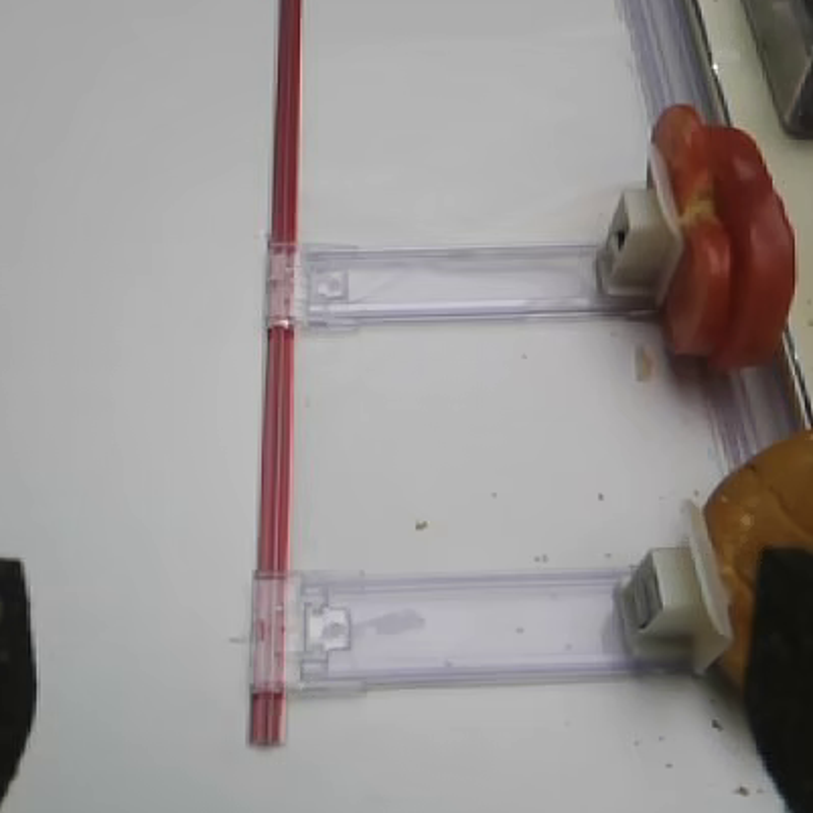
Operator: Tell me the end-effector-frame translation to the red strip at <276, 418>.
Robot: Left 35 millimeters, then down 57 millimeters, then forward 201 millimeters
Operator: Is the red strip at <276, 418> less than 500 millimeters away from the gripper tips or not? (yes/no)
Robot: Yes
